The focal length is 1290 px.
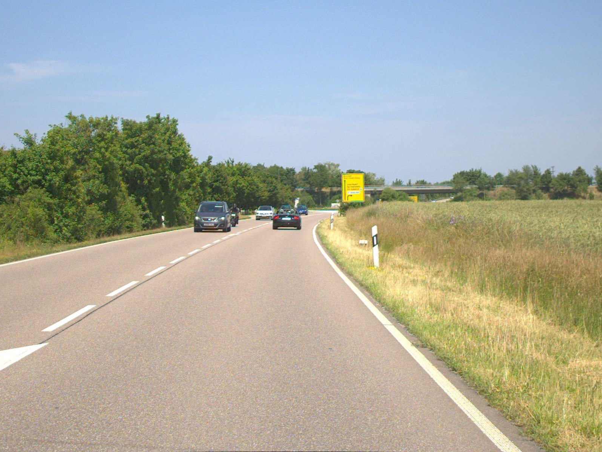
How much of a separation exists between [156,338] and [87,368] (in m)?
2.69

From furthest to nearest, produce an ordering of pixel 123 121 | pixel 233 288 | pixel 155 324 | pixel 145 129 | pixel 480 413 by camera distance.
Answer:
pixel 145 129 > pixel 123 121 > pixel 233 288 > pixel 155 324 > pixel 480 413

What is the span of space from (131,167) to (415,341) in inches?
2132

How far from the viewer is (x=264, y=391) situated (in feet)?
34.2

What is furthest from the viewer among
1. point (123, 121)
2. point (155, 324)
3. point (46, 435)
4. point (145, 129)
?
point (145, 129)

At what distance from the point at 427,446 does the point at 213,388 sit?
9.15ft

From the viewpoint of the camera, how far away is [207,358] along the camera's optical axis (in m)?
12.7

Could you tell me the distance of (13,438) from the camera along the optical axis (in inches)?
325

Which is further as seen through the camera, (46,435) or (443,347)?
(443,347)

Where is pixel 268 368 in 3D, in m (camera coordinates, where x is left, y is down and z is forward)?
(0.31, 1.31, 11.92)

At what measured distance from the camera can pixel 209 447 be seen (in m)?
8.08

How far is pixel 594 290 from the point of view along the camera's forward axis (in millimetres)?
17568

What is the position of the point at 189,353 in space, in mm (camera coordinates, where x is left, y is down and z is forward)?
(1128, 1284, 13049)

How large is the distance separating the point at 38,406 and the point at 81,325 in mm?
6428

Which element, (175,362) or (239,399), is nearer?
(239,399)

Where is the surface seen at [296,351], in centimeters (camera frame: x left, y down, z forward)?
(5, 129, 1334)

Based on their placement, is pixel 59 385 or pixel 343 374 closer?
pixel 59 385

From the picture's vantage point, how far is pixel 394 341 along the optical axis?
47.5 feet

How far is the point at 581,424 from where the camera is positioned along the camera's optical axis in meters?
8.55

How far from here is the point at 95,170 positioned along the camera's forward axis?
5574 cm

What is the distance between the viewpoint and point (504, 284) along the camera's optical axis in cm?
2340

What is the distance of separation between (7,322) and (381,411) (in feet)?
25.6

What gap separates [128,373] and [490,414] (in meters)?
3.51
